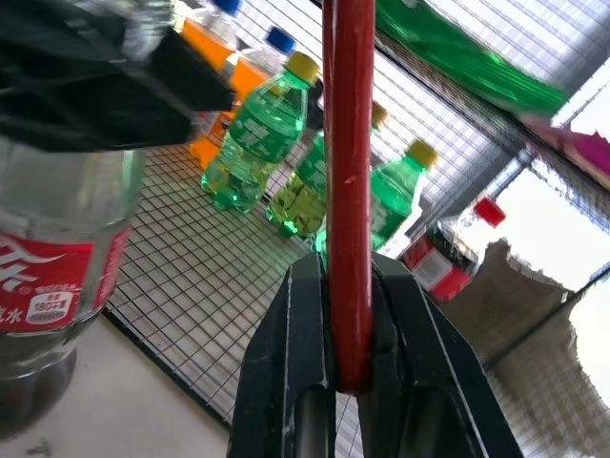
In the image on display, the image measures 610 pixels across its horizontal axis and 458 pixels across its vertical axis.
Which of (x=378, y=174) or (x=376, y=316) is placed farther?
(x=378, y=174)

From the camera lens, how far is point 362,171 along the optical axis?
0.064 m

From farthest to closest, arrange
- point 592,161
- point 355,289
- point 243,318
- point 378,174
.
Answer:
point 378,174
point 243,318
point 592,161
point 355,289

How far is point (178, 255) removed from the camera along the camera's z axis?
28.1 centimetres

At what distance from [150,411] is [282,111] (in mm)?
251

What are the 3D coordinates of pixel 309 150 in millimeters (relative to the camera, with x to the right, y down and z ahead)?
(9, -78, 371)

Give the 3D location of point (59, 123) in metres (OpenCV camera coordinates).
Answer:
(-0.048, -0.021, 0.074)

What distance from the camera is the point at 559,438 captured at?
1.289ft

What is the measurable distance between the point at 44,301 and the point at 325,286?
9.1 centimetres

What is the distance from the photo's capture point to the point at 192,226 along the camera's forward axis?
31.9 cm

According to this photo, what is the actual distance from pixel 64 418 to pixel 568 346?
1.404 ft

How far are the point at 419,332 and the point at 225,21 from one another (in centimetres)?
40.3

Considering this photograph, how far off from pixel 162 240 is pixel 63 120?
219 mm

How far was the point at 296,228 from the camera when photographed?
393mm

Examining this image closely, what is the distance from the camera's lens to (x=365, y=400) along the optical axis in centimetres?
6.7

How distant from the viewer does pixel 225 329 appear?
0.252 metres

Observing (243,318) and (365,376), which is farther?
(243,318)

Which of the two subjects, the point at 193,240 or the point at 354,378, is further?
the point at 193,240

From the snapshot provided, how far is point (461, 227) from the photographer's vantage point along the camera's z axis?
33.0 cm

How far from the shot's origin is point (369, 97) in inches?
2.49

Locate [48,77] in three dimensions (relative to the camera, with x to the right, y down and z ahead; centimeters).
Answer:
(-4.7, -2.8, 6.9)

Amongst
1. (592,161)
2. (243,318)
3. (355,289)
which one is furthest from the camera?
(243,318)

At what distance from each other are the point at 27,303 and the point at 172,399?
0.110m
